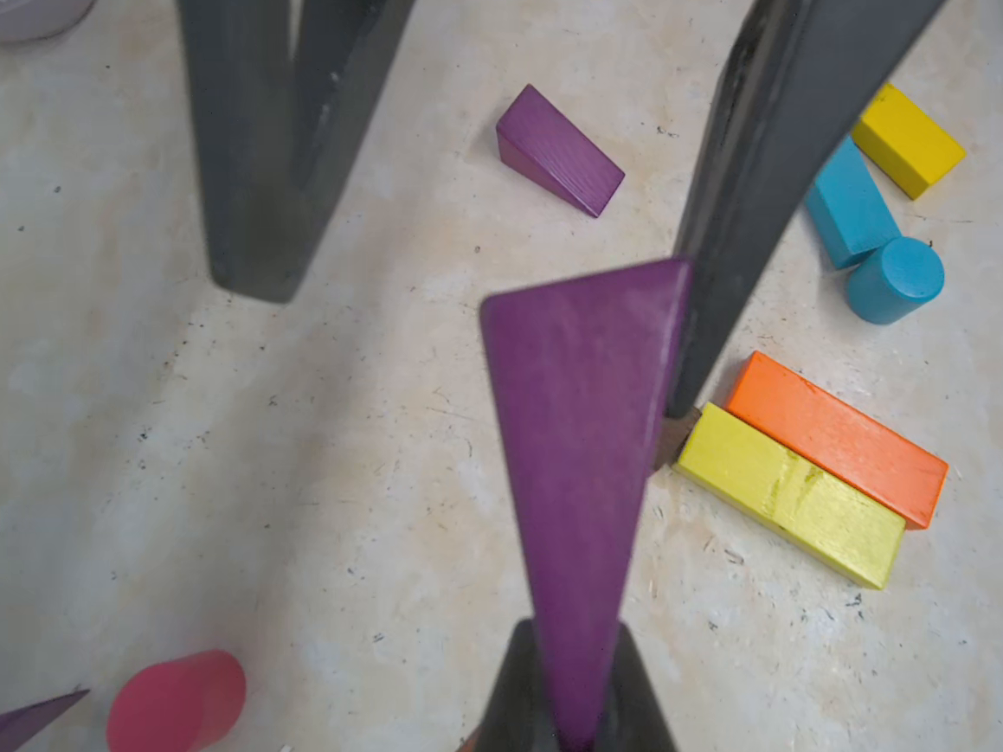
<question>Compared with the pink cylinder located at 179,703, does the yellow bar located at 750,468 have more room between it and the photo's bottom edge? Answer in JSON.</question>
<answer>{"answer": "yes"}</answer>
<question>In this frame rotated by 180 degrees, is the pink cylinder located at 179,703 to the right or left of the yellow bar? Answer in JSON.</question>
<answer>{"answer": "right"}</answer>
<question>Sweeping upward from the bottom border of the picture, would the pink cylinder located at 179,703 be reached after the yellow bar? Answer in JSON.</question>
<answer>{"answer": "no"}</answer>
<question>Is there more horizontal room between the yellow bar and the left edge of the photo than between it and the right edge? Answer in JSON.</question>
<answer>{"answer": "yes"}</answer>
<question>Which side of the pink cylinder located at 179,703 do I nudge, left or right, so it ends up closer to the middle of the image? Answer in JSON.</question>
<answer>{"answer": "left"}</answer>
